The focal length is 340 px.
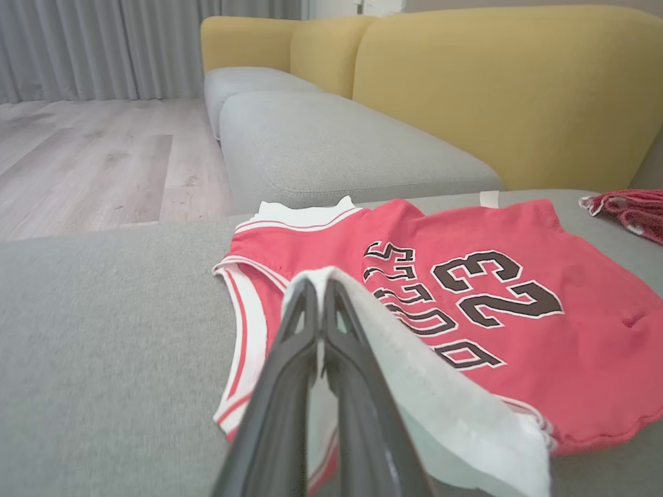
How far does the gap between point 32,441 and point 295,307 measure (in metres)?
0.199

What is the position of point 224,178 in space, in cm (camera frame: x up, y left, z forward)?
(32.1, 48.8, 153.3)

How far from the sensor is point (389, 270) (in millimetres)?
314

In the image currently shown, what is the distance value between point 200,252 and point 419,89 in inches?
40.29

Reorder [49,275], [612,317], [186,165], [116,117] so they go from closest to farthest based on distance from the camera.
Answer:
[612,317] → [49,275] → [186,165] → [116,117]

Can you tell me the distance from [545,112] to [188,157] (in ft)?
5.150

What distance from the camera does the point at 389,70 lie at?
1.280 meters

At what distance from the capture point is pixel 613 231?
0.449m

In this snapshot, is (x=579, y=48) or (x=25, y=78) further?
(x=25, y=78)

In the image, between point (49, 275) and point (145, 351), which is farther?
point (49, 275)

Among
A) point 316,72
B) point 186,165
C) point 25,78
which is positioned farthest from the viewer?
point 25,78

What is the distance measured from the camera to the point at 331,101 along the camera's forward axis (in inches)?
48.59

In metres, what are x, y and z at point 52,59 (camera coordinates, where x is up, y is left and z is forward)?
(1.627, 2.378, 2.735)

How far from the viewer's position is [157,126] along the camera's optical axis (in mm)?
2262

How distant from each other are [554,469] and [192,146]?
6.793 ft

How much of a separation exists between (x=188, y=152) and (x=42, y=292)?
171.6 centimetres

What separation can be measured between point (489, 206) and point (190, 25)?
3.467 m

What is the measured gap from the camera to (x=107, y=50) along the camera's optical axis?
2.832 metres

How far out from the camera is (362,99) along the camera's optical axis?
4.957ft

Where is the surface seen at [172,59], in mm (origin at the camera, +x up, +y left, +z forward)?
(1722, 1448, 3029)

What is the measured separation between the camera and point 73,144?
6.018 feet

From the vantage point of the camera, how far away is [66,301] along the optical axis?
0.265 meters

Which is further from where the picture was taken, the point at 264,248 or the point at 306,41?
the point at 306,41
